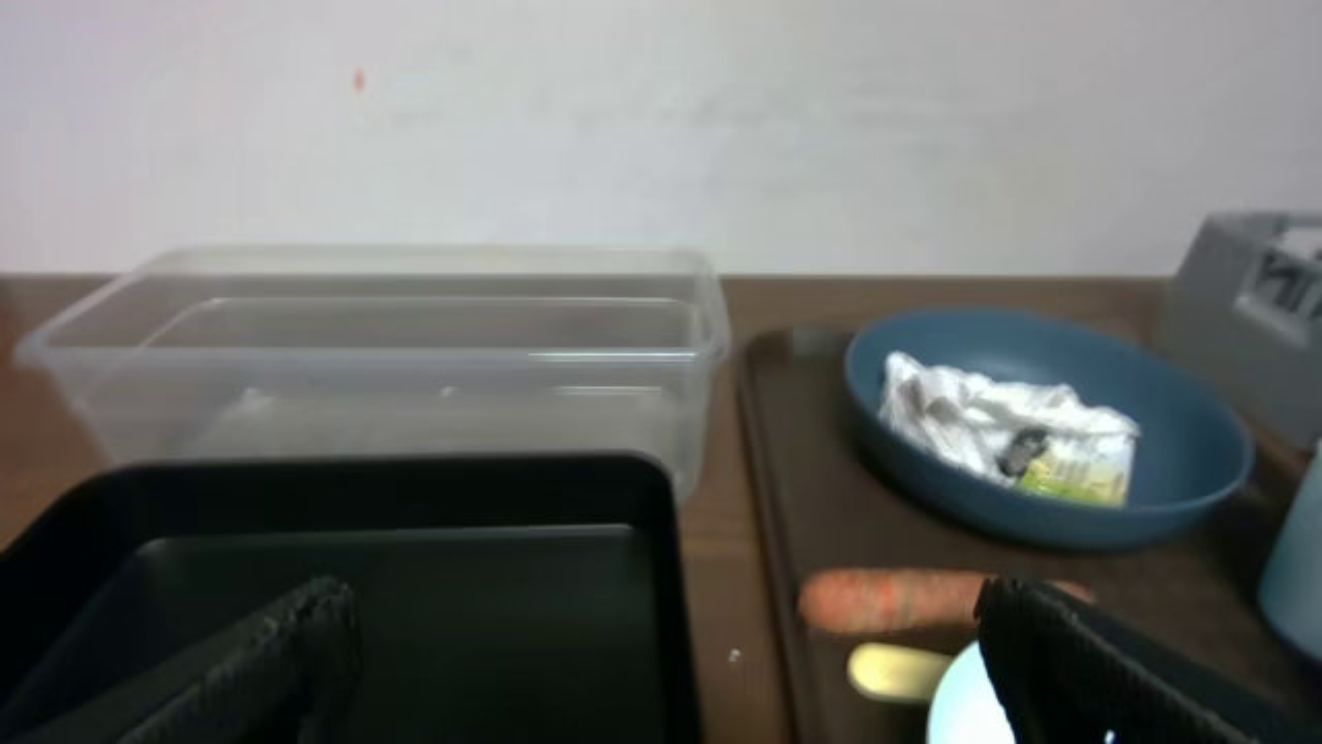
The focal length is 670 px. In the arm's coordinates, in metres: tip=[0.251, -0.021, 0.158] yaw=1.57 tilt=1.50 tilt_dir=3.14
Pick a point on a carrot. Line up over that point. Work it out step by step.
Carrot: at (856, 600)
Where the gripper would land: below the image
Gap right in the image ≈ 0.086 m
Gap up in the image ≈ 0.129 m
Image right, in the arm's axes = (cos(yaw), sin(yaw)) = (cos(1.57), sin(1.57)) = (0.001, 1.000)
Image up, in the arm's axes = (-sin(yaw), cos(yaw)) = (-1.000, 0.001)
Move = gap right × image right + gap up × image up = 0.086 × (0.001, 1.000) + 0.129 × (-1.000, 0.001) = (-0.129, 0.086) m
New position = tip + move = (0.251, -0.021) + (-0.129, 0.086) = (0.122, 0.065) m
Length of the move = √((-0.129)² + 0.086²) = 0.155 m
Lined up already (within 0.02 m)? 0.155 ≥ 0.02, so no
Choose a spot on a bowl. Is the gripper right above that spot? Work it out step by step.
Bowl: at (1021, 348)
Where the gripper would land: below the image
Gap right in the image ≈ 0.242 m
Gap up in the image ≈ 0.330 m
Image right, in the arm's axes = (cos(yaw), sin(yaw)) = (cos(1.57), sin(1.57)) = (0.001, 1.000)
Image up, in the arm's axes = (-sin(yaw), cos(yaw)) = (-1.000, 0.001)
Move = gap right × image right + gap up × image up = 0.242 × (0.001, 1.000) + 0.330 × (-1.000, 0.001) = (-0.330, 0.242) m
New position = tip + move = (0.251, -0.021) + (-0.330, 0.242) = (-0.079, 0.221) m
Length of the move = √((-0.330)² + 0.242²) = 0.409 m
Lined up (within 0.02 m)? 0.409 ≥ 0.02, so no
